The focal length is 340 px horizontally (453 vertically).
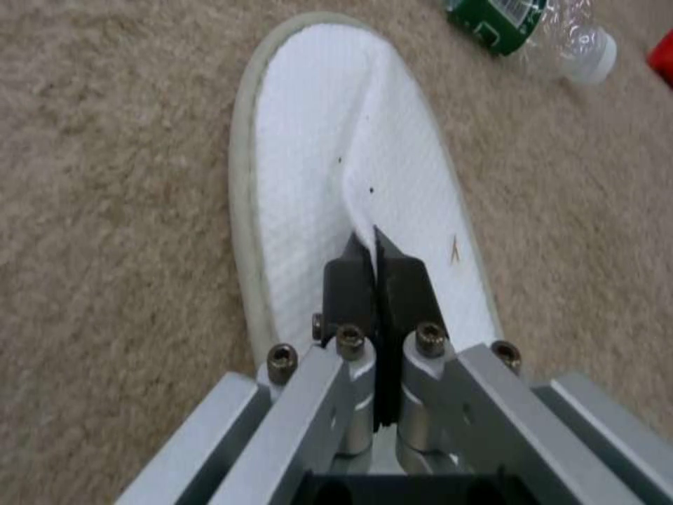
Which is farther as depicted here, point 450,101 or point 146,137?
point 450,101

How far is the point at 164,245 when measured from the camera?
111 mm

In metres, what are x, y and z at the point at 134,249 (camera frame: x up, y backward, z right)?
(0.000, -0.107, -0.065)

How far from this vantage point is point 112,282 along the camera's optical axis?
102mm

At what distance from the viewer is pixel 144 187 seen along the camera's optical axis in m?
0.115

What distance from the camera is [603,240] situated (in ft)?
0.728

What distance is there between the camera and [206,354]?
0.346ft

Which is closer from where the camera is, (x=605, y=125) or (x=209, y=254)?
(x=209, y=254)

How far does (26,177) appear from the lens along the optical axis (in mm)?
102

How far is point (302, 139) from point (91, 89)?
0.078 m

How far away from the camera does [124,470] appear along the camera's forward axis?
8.8 centimetres

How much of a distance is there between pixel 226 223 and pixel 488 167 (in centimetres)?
15.1

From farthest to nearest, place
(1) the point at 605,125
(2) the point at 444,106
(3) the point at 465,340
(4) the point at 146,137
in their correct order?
(1) the point at 605,125 > (2) the point at 444,106 > (3) the point at 465,340 > (4) the point at 146,137

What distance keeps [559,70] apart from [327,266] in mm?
262

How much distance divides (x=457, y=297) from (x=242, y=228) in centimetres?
9.9

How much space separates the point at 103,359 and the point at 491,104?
0.753ft

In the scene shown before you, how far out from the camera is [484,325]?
0.515ft

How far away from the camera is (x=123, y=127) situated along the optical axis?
4.67 inches

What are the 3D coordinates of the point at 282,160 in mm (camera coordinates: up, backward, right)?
(28, -142, -24)

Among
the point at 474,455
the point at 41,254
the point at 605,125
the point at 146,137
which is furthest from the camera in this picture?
the point at 605,125

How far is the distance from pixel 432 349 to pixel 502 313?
9.2 cm

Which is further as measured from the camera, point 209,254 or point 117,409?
point 209,254

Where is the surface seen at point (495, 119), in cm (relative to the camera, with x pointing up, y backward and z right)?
(6.3, -21.7, 10.1)
